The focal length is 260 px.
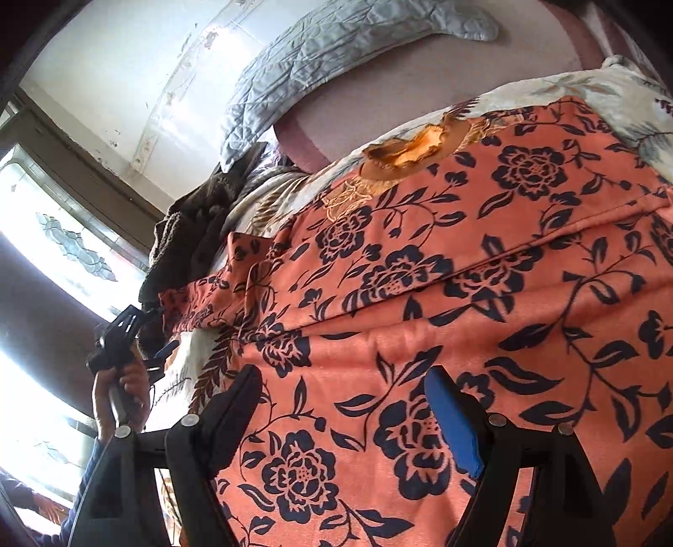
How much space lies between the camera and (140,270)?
939 millimetres

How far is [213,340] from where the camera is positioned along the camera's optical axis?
0.345 m

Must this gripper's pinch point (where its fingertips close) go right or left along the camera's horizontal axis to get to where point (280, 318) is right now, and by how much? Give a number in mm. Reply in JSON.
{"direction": "left", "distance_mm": 60}

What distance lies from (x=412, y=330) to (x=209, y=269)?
57.7 centimetres

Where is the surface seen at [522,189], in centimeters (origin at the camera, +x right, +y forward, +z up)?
(14.1, 15.3, 8.3)

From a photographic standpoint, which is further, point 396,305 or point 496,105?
point 496,105

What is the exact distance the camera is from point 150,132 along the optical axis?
0.726 meters

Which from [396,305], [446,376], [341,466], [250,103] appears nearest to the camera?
[446,376]

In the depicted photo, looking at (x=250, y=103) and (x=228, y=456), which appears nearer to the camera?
(x=228, y=456)

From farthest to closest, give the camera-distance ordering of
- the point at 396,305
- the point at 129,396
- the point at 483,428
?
1. the point at 129,396
2. the point at 396,305
3. the point at 483,428

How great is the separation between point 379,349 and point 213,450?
0.114m

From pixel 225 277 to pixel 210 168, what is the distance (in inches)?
34.82

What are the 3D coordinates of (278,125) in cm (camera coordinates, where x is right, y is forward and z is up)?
(-14.3, 48.9, 39.2)

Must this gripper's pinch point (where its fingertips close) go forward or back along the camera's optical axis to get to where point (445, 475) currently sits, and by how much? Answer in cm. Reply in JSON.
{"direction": "back", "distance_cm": 2.7}

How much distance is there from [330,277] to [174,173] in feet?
3.903

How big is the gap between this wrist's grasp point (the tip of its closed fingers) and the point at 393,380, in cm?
4.4

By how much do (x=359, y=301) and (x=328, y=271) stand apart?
0.062m

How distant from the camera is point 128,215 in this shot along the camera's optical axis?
0.890 m

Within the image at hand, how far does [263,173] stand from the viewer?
1.950 ft

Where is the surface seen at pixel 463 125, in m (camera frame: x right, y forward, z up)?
(0.148, 0.238, 0.207)

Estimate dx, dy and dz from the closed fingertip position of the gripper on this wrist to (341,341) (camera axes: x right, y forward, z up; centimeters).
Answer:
(-0.1, 4.5, 0.6)

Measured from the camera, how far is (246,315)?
0.296 metres

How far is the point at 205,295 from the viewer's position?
488 mm

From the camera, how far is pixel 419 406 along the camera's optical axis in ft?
0.446

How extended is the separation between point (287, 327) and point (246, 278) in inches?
6.23

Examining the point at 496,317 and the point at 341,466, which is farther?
the point at 341,466

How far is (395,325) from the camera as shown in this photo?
15.5cm
